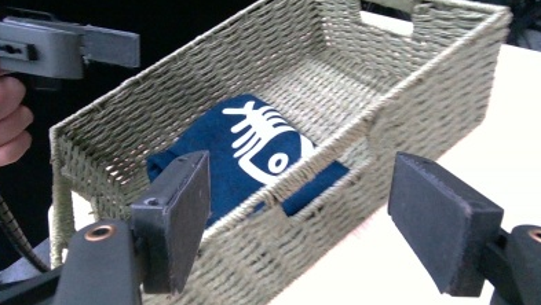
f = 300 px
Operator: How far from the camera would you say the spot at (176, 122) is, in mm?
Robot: Roughly 411 millimetres.
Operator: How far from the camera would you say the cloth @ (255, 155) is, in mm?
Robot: Roughly 294 millimetres.
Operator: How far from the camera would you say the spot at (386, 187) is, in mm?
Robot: Roughly 266 millimetres.
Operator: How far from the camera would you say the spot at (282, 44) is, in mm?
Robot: Roughly 434 millimetres.
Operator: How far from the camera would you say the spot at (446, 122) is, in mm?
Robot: Roughly 264 millimetres.
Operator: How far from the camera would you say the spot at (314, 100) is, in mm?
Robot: Roughly 406 millimetres.
